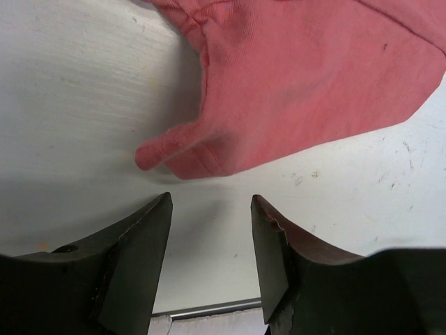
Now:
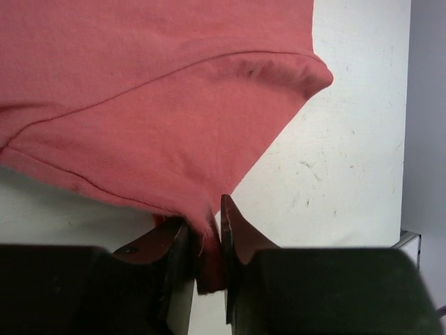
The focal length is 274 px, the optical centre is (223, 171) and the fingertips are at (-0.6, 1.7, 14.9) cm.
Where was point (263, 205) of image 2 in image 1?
[355, 168]
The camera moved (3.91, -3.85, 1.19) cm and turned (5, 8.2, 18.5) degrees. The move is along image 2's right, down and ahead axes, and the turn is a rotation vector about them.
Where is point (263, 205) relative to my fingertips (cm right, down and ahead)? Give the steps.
In image 1: (355, 168)
Lens distortion: small
Without the rotation = (355, 168) rotated by (-5, -8.2, -18.5) degrees = (306, 158)
Disparity in y = 158 - 205 = -47 px
Pixels from centre = 158 - 171 = -13 px
Depth = (focal length · move down - pixels from centre · move ahead) / disparity = (274 · (-3.85) - (-13) · 1.19) / (-47) = (-1054.9 - (-15.47)) / (-47) = -1039.43 / (-47) = 22.1 cm
Right of the camera = (x - centre x) · depth / focal length = (263 - 223) · 22.1 / 274 = 3.2 cm
Down from the camera = (y - centre y) · depth / focal length = (205 - 171) · 22.1 / 274 = 2.7 cm
Offset = (right, down, depth) - fingertips = (3.2, 2.7, 22.1) - (-0.6, 1.7, 14.9) = (3.8, 1.0, 7.2) cm
Is that point where the fingertips would close? no
